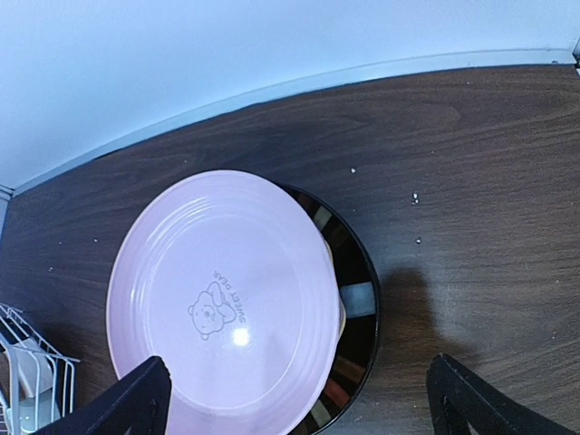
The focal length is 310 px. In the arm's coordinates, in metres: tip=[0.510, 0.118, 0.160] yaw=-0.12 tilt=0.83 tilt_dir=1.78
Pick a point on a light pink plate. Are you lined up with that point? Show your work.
Light pink plate: pixel (222, 285)
Spot straight below the gripper: (356, 350)
Error right in the picture ≈ -0.087 m
Error up in the picture ≈ 0.048 m
Picture right, in the arm's axes = (cos(yaw), sin(yaw)) = (cos(-0.12), sin(-0.12)) = (0.993, -0.120)
Picture up, in the arm's axes = (-sin(yaw), cos(yaw)) = (0.120, 0.993)
Move = error right × picture right + error up × picture up = -0.087 × (0.993, -0.120) + 0.048 × (0.120, 0.993) = (-0.081, 0.058) m
Goal = tip + move = (0.510, 0.118) + (-0.081, 0.058) = (0.429, 0.176) m
Distance to move = √((-0.081)² + 0.058²) = 0.100 m
Lined up (within 0.02 m)? 0.100 ≥ 0.02, so no
